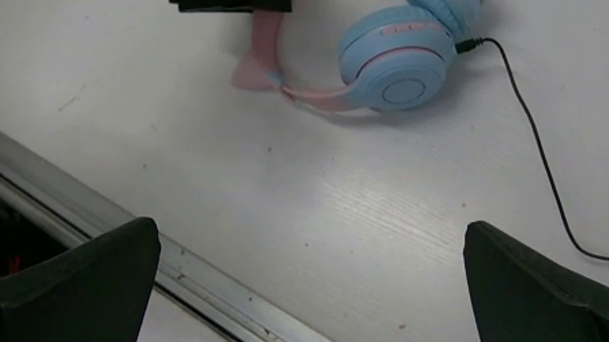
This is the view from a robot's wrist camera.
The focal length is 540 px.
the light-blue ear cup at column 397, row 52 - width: 8.3 cm
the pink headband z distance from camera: 50.3 cm
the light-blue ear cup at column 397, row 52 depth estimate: 37.8 cm
